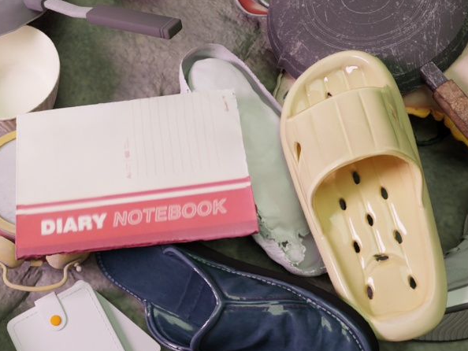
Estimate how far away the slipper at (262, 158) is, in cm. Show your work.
Edges: (203, 45), (317, 275)
Real size across the view ≈ 24.9 cm
Size in the image = √((317 - 203)² + (275 - 45)²) = 257 px
Focal length ≈ 720 px
Distance from the camera = focal length · real size / size in the image = 720 · 24.9 / 257 = 69.8 cm
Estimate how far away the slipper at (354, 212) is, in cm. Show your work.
Edges: (321, 59), (409, 339)
Real size across the view ≈ 24.7 cm
Size in the image = √((409 - 321)² + (339 - 59)²) = 294 px
Distance from the camera = focal length · real size / size in the image = 720 · 24.7 / 294 = 60.5 cm
